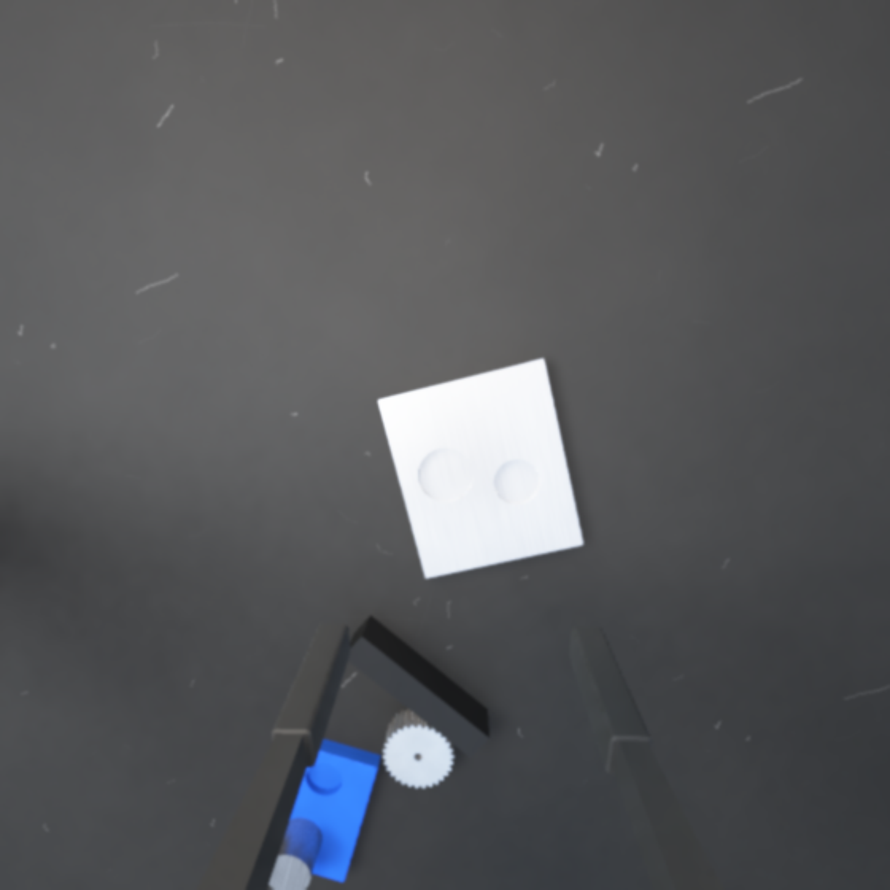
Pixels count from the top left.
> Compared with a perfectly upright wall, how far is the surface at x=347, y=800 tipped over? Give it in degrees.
90°
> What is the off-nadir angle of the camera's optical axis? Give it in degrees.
9°
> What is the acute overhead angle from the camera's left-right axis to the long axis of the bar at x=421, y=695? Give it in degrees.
40°
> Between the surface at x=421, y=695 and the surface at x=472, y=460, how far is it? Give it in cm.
13.4 cm
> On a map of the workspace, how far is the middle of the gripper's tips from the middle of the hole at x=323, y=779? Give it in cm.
18.8 cm
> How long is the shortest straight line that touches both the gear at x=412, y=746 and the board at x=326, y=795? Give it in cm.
0.9 cm
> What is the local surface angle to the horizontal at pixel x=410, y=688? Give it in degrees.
1°
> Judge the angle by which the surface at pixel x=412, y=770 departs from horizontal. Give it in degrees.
0°
